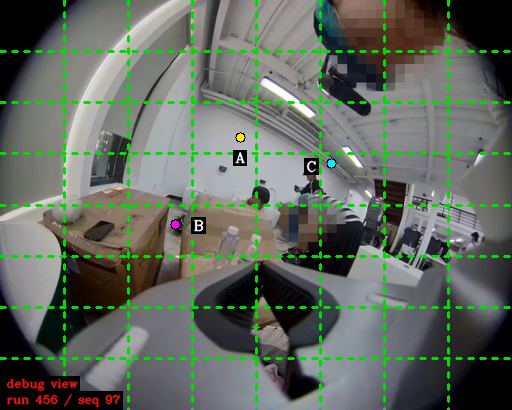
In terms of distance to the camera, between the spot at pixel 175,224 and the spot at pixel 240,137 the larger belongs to the spot at pixel 240,137.
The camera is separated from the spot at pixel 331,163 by 3.38 metres.
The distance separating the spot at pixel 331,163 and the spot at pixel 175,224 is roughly 4.23 metres.
